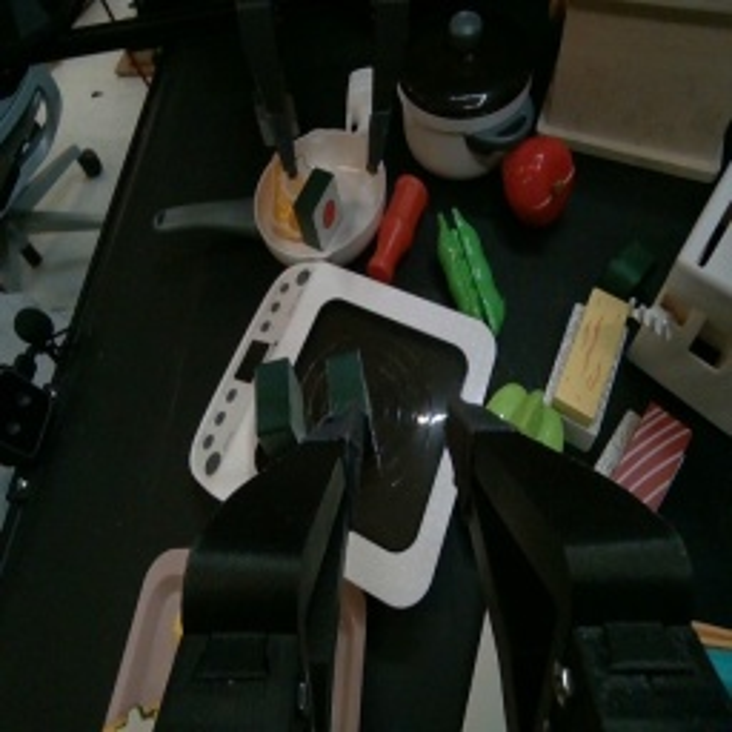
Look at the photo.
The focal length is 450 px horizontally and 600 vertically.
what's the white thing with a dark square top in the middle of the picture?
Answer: a toy cooktop
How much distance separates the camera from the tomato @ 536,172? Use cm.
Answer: The camera is separated from the tomato @ 536,172 by 39.1 centimetres.
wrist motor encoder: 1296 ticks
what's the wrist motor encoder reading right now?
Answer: the wrist motor encoder reads 1296 ticks.
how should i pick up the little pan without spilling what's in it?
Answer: grip it by the handle and keep it level as you lift.
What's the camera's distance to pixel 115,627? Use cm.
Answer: By my estimate, pixel 115,627 is 33.5 centimetres from the camera.
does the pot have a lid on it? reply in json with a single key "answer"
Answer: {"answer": "yes"}
